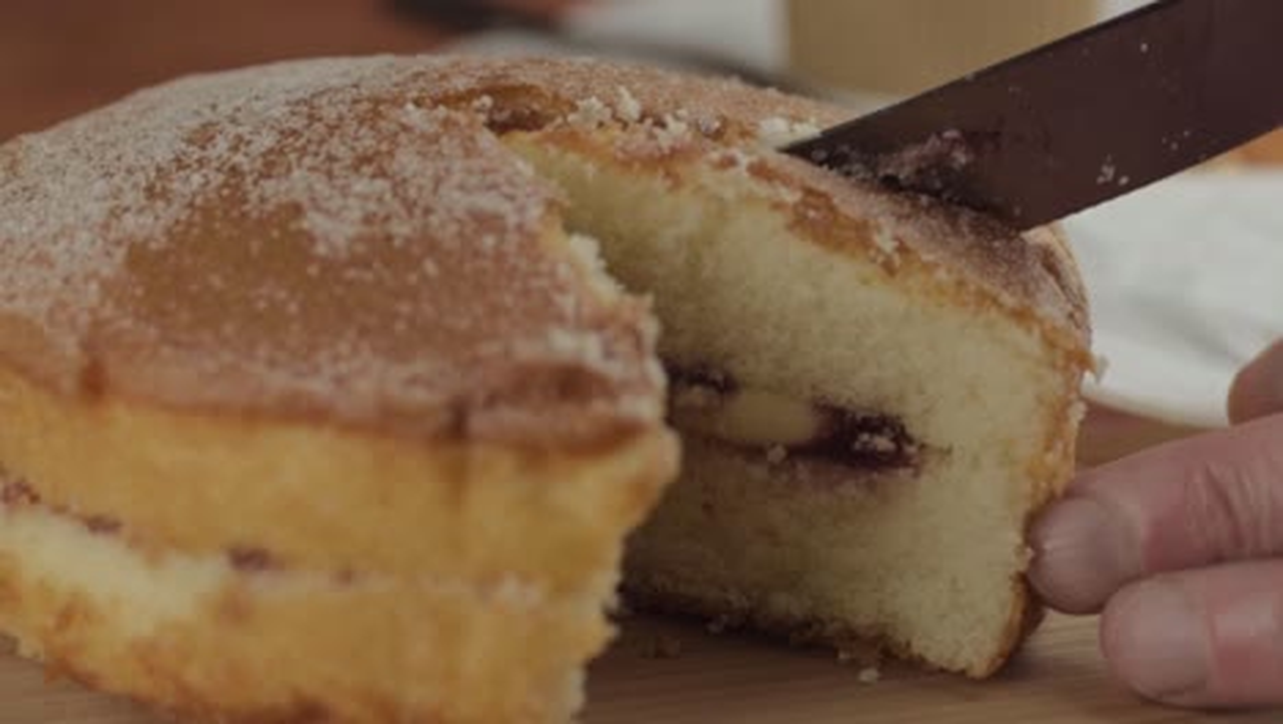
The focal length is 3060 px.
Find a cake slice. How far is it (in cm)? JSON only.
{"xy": [829, 371], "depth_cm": 37.7}
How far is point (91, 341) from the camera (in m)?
0.341
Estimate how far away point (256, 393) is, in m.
0.328
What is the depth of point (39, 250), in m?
0.364
